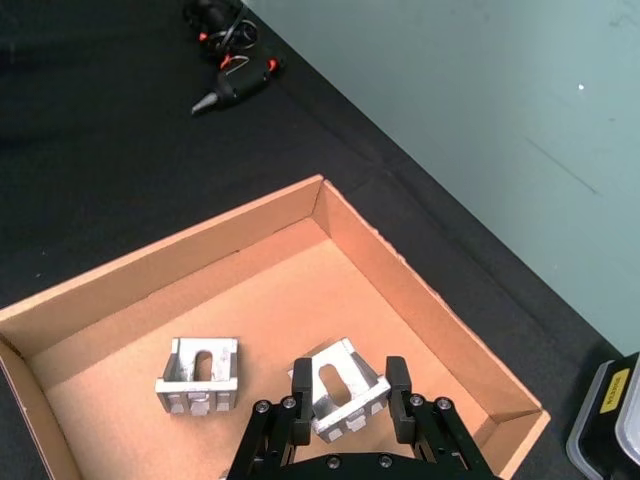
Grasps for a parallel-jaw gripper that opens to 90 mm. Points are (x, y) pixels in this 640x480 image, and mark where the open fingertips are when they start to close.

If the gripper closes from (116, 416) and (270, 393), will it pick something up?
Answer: Yes

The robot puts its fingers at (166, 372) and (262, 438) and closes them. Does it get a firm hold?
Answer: No

